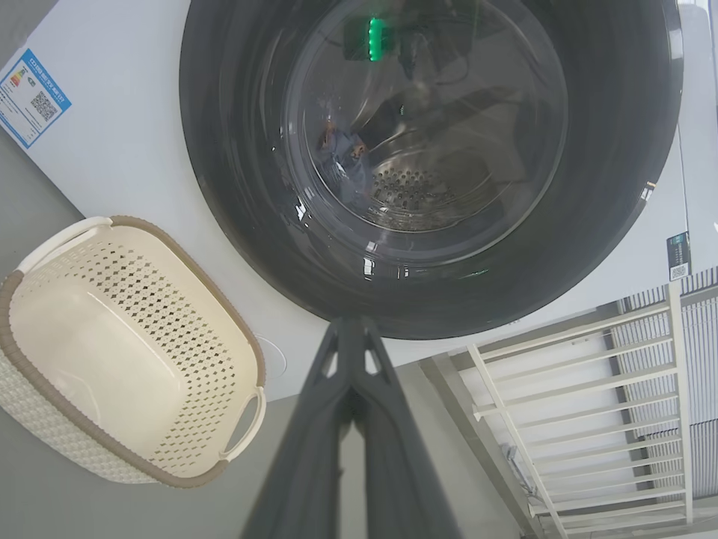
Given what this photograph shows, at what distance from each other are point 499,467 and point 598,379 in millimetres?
730

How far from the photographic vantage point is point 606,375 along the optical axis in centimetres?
176.8

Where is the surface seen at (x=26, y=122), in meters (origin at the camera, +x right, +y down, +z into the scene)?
(-0.405, -0.180, 0.438)

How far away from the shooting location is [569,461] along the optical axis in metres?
2.126

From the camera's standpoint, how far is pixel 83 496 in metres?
0.388

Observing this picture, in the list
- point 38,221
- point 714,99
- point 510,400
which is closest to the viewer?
point 714,99

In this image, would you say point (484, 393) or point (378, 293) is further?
point (484, 393)

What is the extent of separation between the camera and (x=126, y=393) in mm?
486

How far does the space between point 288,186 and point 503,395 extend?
1896 millimetres

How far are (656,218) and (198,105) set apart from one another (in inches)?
20.29

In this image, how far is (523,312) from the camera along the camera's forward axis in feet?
1.448

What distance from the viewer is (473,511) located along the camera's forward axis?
1585 mm

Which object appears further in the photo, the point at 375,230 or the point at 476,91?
the point at 375,230

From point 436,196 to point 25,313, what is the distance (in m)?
0.511

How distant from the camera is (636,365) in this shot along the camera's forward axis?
66.22 inches

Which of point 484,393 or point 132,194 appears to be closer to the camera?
point 132,194

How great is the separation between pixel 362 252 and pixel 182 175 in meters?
0.240

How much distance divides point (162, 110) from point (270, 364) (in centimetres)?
39.9

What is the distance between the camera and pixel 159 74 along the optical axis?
0.392 m

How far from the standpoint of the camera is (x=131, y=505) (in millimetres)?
429

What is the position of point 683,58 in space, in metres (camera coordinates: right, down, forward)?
(0.272, -0.178, 0.296)

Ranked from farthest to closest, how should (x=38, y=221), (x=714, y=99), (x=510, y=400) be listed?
(x=510, y=400)
(x=38, y=221)
(x=714, y=99)

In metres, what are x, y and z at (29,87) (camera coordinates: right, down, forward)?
(-0.381, -0.212, 0.415)
